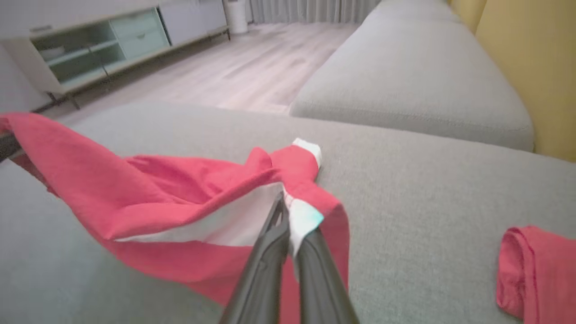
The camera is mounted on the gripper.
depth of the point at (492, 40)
32 inches
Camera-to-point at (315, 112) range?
22 inches
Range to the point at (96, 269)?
9 inches
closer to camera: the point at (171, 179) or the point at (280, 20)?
the point at (171, 179)
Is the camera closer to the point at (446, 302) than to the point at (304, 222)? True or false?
false
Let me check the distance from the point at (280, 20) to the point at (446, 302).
161 inches
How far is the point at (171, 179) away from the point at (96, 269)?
5 inches
